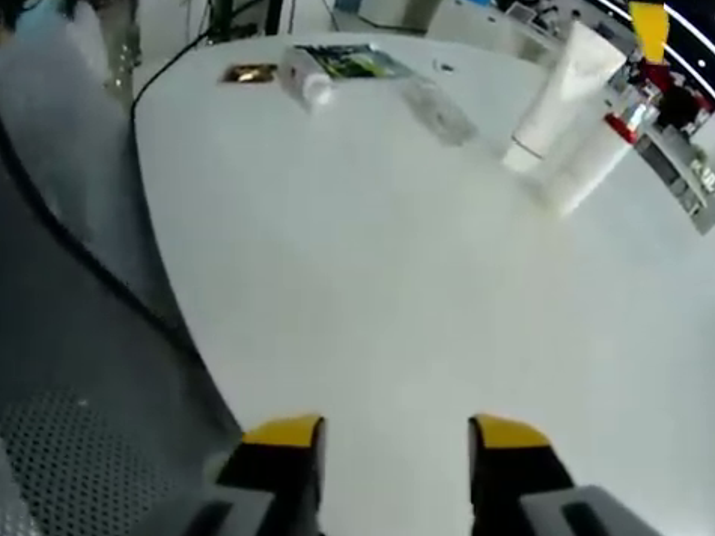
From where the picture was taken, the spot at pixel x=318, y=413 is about 6in away.
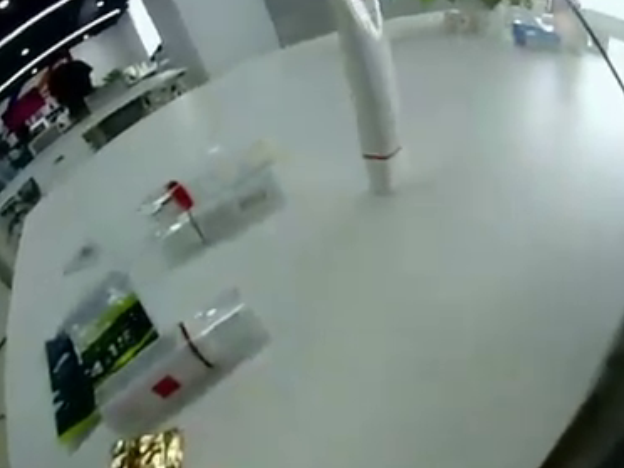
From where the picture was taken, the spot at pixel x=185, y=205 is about 14in away.
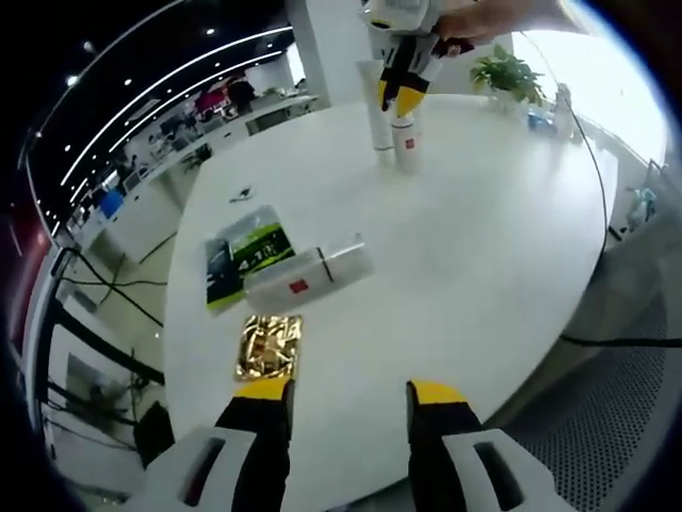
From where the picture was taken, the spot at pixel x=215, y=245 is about 11in away.
